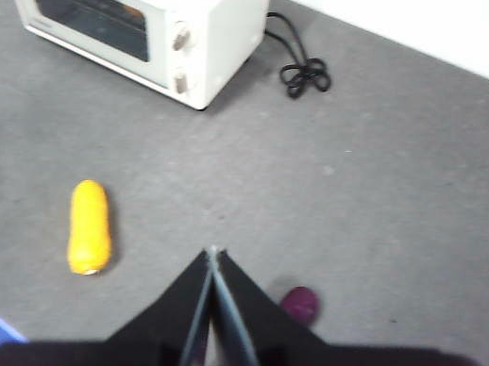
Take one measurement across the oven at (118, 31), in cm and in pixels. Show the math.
Physical size ~ 40.7 cm
Edge pixels: (29, 31), (266, 31)
Size in the image = 266 - 29 = 237 px
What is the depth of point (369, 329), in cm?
50.8
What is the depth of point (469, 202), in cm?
62.5
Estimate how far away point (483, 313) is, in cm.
52.9
